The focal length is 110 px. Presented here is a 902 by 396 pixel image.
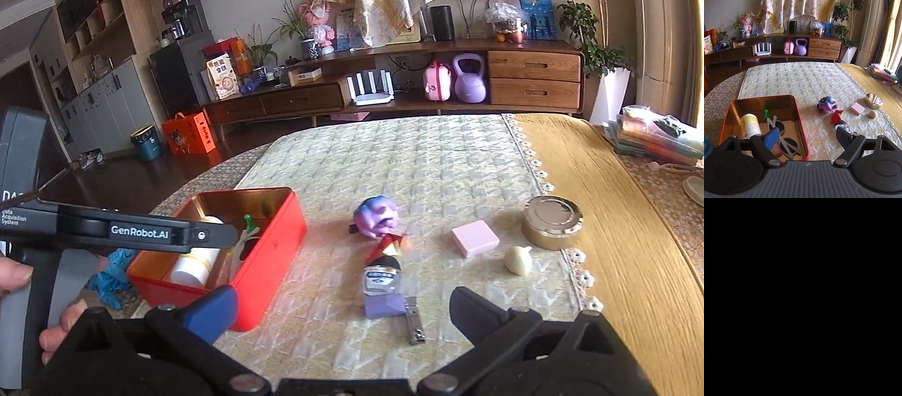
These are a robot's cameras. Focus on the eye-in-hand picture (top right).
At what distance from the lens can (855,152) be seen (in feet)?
0.212

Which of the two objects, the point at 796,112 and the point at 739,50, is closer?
the point at 796,112

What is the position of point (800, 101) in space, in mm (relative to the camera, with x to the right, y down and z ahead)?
(-8, 9, 377)

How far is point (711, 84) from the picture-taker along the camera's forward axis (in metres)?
1.223

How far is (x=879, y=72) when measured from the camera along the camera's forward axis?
0.579 m

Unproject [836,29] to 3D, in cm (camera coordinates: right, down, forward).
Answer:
(53.3, -115.6, 156.5)

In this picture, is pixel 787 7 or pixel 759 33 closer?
pixel 787 7

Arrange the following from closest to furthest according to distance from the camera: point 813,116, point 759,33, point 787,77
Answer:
point 813,116
point 787,77
point 759,33

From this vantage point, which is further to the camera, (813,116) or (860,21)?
(860,21)

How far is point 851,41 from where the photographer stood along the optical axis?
1.524m

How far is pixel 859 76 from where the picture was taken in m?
0.572

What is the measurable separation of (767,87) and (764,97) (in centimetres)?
14.7

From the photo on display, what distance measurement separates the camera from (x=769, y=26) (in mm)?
1448

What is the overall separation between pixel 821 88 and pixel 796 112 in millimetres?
204

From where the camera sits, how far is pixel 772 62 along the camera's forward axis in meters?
1.707

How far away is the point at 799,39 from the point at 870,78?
4.166 feet

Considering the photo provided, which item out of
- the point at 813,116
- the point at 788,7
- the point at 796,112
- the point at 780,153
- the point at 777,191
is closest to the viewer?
the point at 777,191

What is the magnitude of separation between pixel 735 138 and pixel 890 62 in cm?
205.3

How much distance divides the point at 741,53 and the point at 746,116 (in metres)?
1.614

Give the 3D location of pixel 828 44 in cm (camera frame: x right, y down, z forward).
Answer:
(36.9, -80.2, 151.3)

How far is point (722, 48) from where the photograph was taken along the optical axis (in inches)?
55.22

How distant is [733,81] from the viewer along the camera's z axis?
454mm

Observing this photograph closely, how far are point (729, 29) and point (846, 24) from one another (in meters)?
1.962
